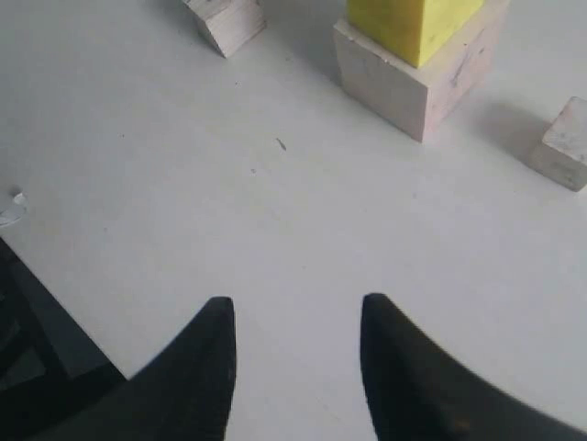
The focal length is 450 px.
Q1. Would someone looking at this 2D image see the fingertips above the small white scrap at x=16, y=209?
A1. no

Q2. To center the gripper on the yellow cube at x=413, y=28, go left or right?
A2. right

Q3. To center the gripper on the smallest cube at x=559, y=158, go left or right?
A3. right

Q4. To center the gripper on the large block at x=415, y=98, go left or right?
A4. right

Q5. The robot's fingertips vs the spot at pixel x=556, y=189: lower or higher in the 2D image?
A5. lower

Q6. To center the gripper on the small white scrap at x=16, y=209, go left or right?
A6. left

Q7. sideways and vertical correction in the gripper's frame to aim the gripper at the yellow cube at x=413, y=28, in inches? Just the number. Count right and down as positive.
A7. 2.7, -3.0

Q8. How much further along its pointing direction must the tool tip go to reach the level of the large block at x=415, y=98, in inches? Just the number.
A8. 8.0

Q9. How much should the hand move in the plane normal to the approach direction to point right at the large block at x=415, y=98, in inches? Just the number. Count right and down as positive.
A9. 3.2, -1.3

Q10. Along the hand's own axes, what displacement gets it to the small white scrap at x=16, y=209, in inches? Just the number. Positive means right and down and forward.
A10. -9.8, 3.1, 11.5

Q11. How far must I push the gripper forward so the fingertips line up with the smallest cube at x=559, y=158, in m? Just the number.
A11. 0.181

